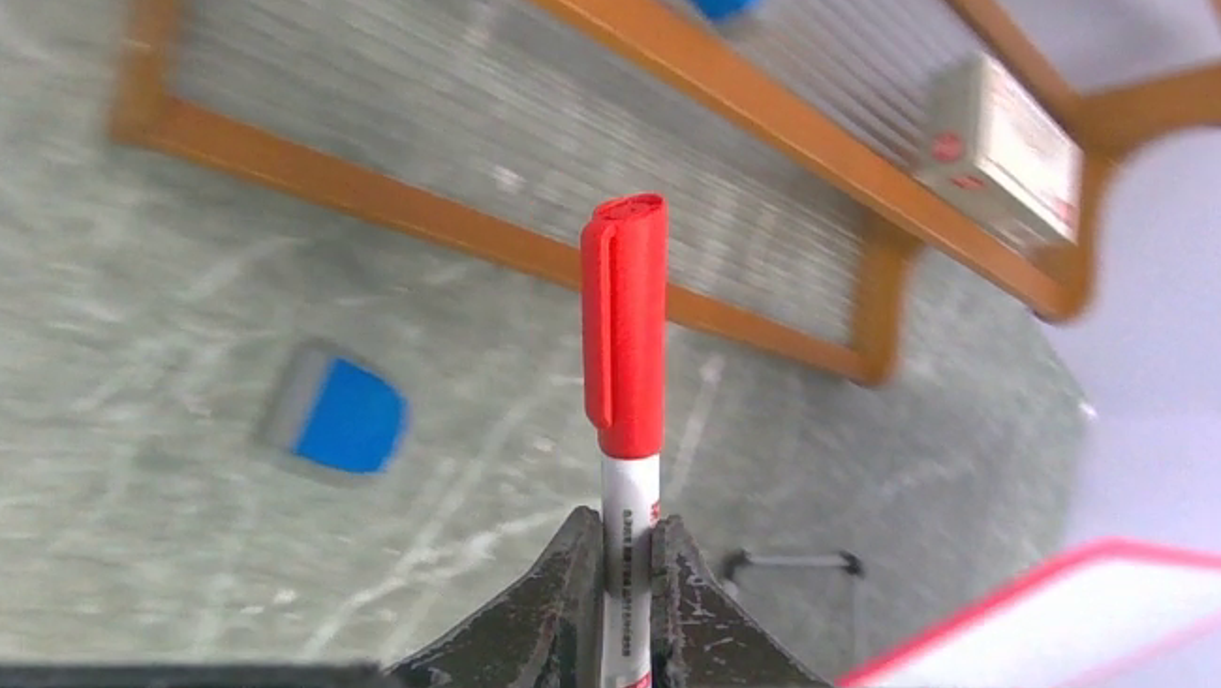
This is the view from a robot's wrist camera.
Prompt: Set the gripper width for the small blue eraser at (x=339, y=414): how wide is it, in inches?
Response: 2.0 inches.

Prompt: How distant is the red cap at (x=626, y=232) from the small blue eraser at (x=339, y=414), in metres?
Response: 0.251 metres.

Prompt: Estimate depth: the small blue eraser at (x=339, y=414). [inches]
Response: 13.2 inches.

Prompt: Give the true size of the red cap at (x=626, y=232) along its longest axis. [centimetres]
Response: 4.1 centimetres.

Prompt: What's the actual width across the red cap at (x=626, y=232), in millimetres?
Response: 13 millimetres.

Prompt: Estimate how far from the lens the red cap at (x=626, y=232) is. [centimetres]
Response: 12.1 centimetres.

